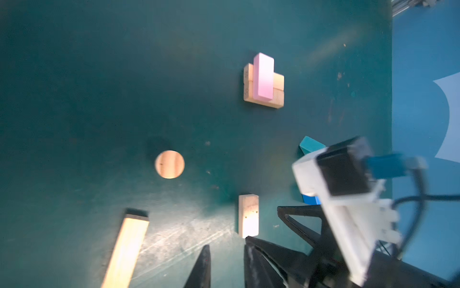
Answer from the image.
Prompt: Suppose the tan cylinder near x=169, y=164 stays put and the pink bar is blown away from it. Would the pink bar drift to the right in the photo?
Response: yes

Prompt: With the camera's leftward direction counted as positive, is the sideways correction the gripper needs to line up with the pink bar negative or positive?
Response: negative

Prompt: If you index the photo as a matrix with rows counted from the top, does the tan cylinder near x=169, y=164 sit in a later row than the pink bar?
Response: yes

Prompt: If the items were listed from top to bottom as they appear in the image, would the pink bar come after the tan cylinder near x=169, y=164?
Response: no

